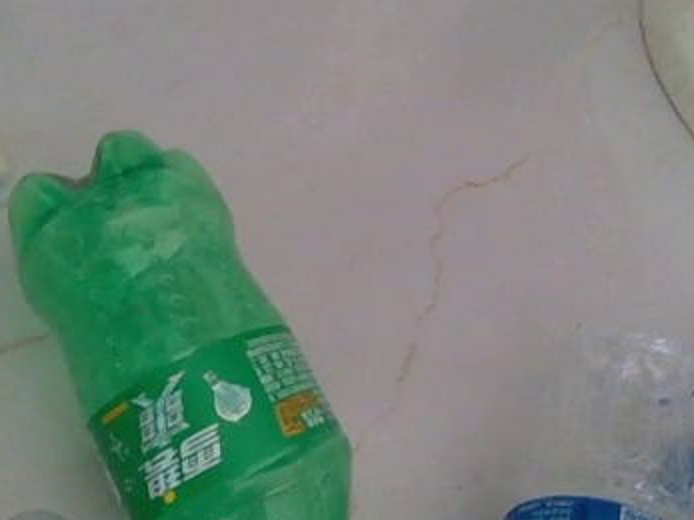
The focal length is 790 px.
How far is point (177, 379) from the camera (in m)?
0.19
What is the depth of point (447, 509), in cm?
27.3
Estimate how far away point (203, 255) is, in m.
0.21
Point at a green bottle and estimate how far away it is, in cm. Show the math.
Position in the image: (223, 443)
Edges: (113, 480), (313, 380)
Size in the image = √((313 − 113)² + (480 − 380)²) = 224 px
Actual size ≈ 5.5 cm
Depth = focal length × actual size ÷ size in the image = 790 × 5.5 ÷ 224 = 19.4 cm
